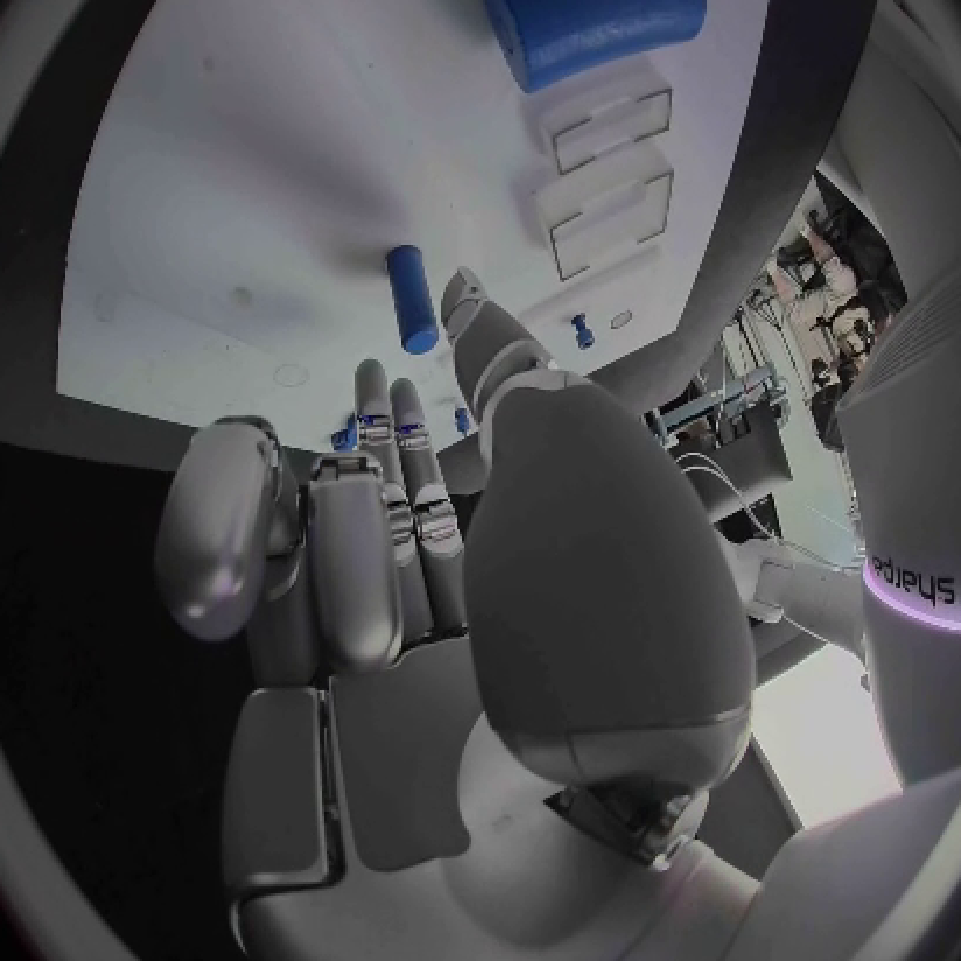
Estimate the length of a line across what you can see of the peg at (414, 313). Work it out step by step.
Real size ≈ 4.5 cm
Edges: (401, 245), (422, 353)
Apparent size = √((422 − 401)² + (353 − 245)²) = 110 px
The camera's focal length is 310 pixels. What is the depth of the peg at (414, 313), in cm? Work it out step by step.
Distance from the camera = focal length × real size / apparent size = 310 × 4.5 / 110 = 12.7 cm
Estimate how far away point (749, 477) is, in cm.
114.0
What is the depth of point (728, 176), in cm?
13.8
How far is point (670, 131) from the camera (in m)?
0.109
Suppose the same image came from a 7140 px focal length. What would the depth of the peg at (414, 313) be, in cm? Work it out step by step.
Distance from the camera = focal length × real size / apparent size = 7140 × 4.5 / 110 = 292.1 cm
